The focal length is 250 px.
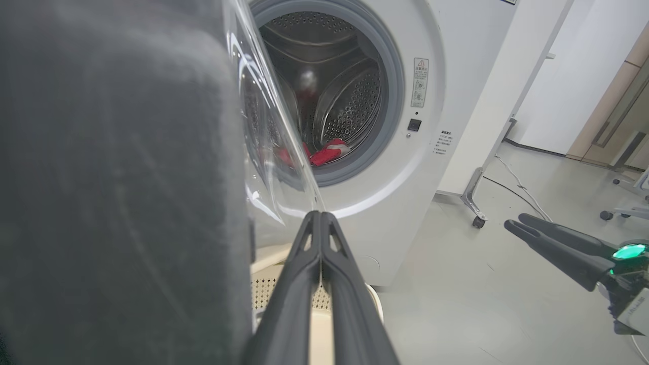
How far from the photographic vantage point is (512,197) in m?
1.493

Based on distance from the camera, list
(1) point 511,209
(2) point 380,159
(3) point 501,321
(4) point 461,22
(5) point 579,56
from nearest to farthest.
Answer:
1. (4) point 461,22
2. (2) point 380,159
3. (3) point 501,321
4. (1) point 511,209
5. (5) point 579,56

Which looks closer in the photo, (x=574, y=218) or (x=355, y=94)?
(x=355, y=94)

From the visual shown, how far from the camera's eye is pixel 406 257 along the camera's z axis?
2.690ft

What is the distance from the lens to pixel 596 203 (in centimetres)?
169.7

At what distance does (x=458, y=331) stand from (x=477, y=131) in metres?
0.799

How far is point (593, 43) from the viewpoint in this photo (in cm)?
215.4

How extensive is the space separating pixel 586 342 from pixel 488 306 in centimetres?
28.6

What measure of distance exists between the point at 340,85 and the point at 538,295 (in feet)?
3.030

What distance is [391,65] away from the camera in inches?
15.67

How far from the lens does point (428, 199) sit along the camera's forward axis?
0.519m

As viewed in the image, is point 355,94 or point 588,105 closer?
point 355,94

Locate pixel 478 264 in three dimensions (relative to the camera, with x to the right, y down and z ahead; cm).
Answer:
(54.9, 31.0, 86.8)

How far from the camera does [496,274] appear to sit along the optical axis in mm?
836

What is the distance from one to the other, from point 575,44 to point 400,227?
10.108ft

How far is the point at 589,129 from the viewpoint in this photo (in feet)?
8.393

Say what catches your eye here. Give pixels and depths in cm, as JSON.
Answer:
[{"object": "red triangle", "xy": [421, 64], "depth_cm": 40.4}]

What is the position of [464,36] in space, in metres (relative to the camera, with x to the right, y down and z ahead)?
(0.217, -0.217, 0.373)
